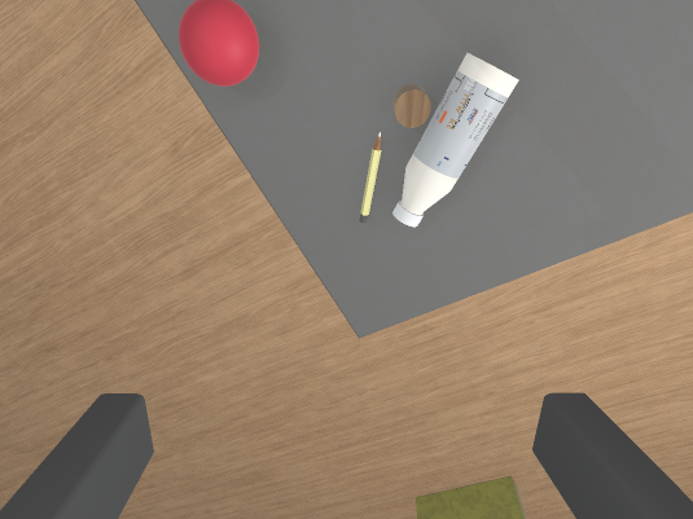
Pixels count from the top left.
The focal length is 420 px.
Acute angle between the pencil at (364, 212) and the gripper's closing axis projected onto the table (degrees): 83 deg
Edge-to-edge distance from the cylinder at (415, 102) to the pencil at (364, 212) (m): 0.02 metres
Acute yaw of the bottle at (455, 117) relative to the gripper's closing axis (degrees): 68 deg
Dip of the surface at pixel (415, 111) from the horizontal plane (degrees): 0 deg
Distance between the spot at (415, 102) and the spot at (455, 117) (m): 0.04 metres
